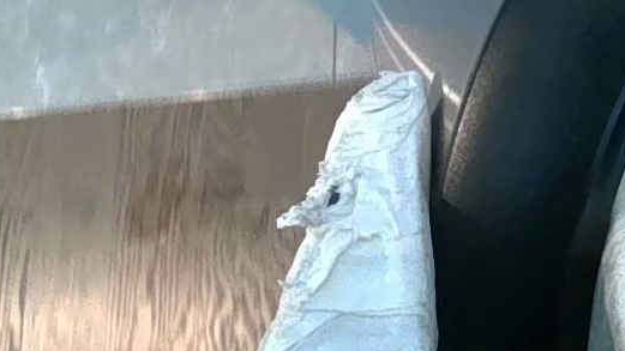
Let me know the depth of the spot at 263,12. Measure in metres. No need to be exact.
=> About 1.00 m.
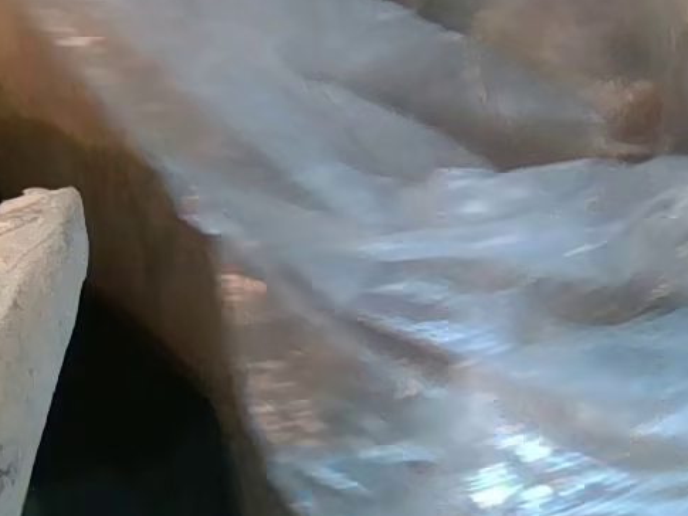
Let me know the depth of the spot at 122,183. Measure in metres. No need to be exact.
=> About 0.66 m.
